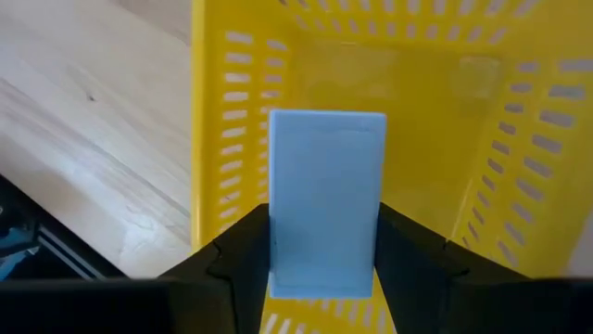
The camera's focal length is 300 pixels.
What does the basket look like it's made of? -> Yellow plastic
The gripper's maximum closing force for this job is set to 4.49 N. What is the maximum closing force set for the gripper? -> The maximum closing force is set to 4.49 N.
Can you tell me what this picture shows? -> A pale blue rectangular block is held between two dark gripper fingers above a yellow slotted basket on a light wooden surface.
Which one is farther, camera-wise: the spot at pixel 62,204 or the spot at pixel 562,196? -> the spot at pixel 62,204
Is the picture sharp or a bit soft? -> A bit soft and blurry
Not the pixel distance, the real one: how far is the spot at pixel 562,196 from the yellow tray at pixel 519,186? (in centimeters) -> ~1.7 cm
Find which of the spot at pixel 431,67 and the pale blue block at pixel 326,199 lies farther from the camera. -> the spot at pixel 431,67
